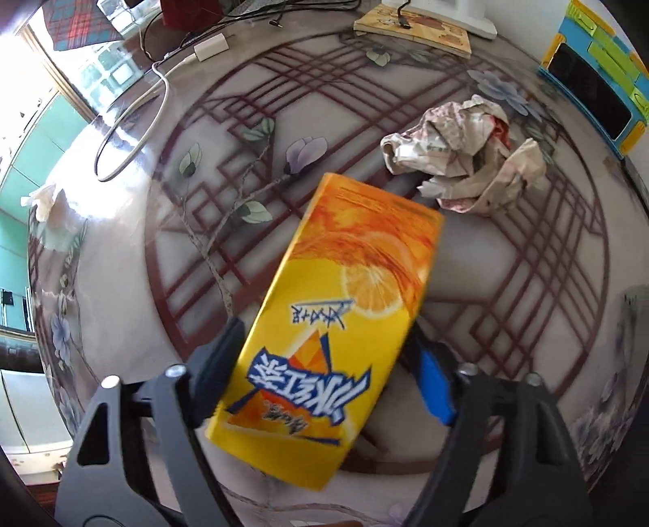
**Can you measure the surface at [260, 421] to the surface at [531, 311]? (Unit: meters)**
0.162 m

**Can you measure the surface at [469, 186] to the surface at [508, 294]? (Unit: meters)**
0.074 m

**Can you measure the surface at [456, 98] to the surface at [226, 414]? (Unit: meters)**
0.273 m

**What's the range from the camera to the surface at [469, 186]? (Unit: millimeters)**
100 mm

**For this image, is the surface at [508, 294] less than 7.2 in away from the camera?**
yes

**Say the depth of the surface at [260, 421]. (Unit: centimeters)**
7.4 cm

